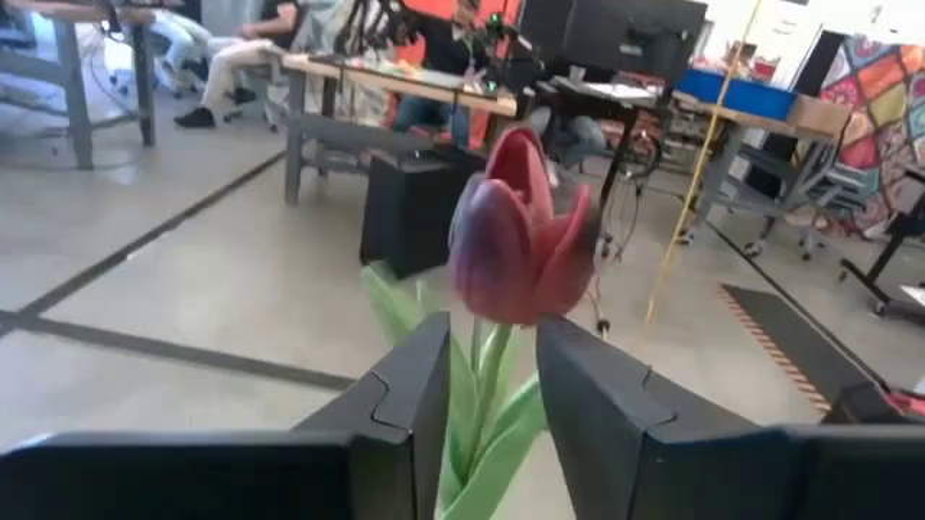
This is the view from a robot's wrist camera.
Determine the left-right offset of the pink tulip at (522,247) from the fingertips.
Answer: right by 0.4 cm
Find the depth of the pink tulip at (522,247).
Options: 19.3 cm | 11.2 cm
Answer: 11.2 cm
